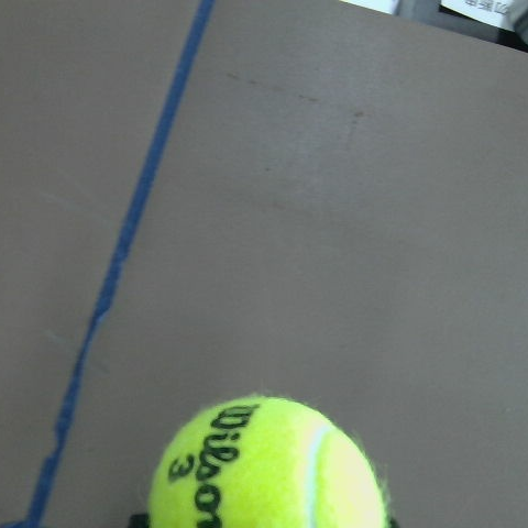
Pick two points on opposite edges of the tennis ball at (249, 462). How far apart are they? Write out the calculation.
True span ≈ 5.6 cm
Opposite edges: (161, 462), (369, 462)
Span in the image = 369 − 161 = 208 px
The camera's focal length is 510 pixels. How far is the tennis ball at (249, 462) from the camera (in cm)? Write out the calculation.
Depth = focal length × true span ÷ span in the image = 510 × 5.6 ÷ 208 = 13.7 cm
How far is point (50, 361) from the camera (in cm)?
30.7
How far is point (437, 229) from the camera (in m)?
0.32
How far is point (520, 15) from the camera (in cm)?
34.3
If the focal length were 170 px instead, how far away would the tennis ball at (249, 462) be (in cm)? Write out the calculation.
Depth = focal length × true span ÷ span in the image = 170 × 5.6 ÷ 208 = 4.6 cm
